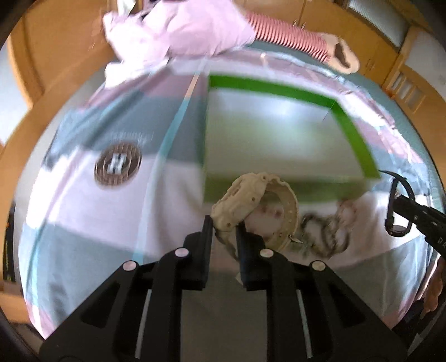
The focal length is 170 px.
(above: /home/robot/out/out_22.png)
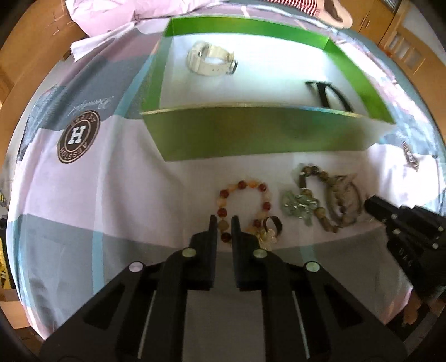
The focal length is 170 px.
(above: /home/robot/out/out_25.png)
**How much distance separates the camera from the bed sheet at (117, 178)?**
Approximately 5.8in.

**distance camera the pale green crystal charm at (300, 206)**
Approximately 5.7in.

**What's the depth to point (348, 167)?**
It's 6.9in away.

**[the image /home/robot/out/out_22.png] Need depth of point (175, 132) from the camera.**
Maybe 10.5in.

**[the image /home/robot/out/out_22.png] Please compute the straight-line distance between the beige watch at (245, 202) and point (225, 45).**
Estimated: 23.1in.

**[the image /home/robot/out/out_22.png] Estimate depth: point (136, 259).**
The camera is 6.5in from point (136, 259).

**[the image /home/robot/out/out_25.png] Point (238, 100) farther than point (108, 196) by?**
About 2.0in further away.

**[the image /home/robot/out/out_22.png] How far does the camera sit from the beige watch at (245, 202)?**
It's about 4.0in away.

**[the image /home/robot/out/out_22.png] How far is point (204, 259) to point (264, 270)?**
Straight line: 1.1in.

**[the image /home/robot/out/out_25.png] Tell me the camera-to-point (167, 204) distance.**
It's 5.7in away.

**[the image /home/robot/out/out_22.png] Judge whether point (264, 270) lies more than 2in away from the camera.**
Yes.

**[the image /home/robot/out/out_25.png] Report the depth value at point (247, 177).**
6.3in, roughly.

